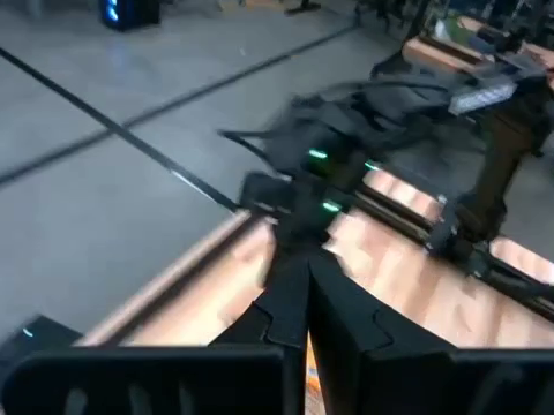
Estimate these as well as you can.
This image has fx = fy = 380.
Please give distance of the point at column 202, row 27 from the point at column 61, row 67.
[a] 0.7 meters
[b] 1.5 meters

b

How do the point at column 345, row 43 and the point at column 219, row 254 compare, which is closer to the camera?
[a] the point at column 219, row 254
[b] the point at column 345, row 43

a

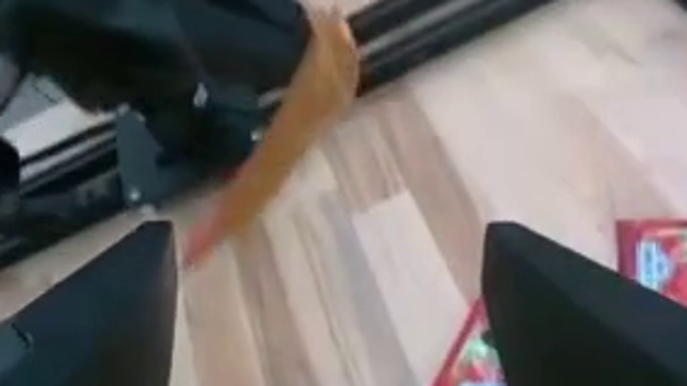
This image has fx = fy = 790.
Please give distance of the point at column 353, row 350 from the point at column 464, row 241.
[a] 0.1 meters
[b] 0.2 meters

a

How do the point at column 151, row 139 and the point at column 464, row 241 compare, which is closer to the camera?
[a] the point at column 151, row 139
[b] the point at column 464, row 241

b

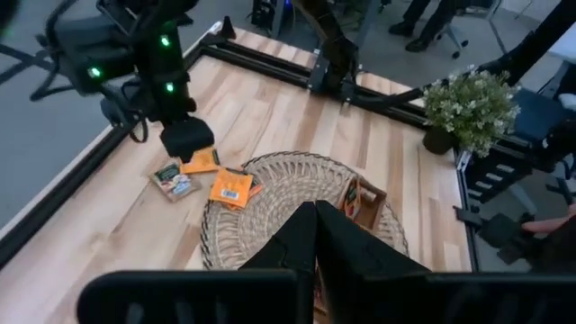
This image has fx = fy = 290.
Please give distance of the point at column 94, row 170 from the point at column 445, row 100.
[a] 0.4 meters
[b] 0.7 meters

b

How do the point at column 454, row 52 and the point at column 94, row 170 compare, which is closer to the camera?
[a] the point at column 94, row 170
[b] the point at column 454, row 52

a

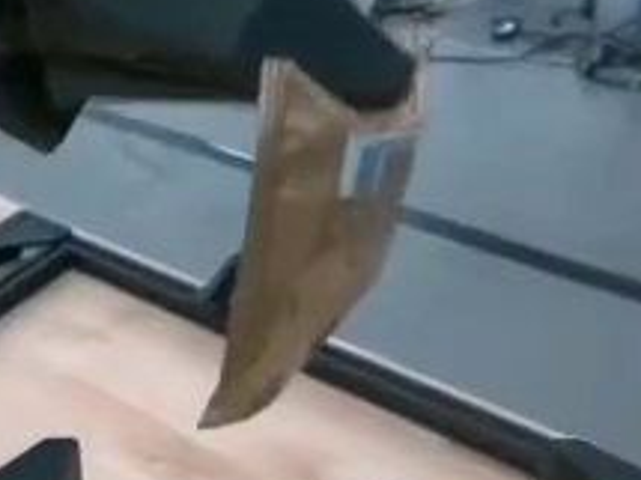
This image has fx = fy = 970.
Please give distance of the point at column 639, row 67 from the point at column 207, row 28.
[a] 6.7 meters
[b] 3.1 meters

b

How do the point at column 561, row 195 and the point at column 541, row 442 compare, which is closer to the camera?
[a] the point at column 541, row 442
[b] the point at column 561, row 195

a

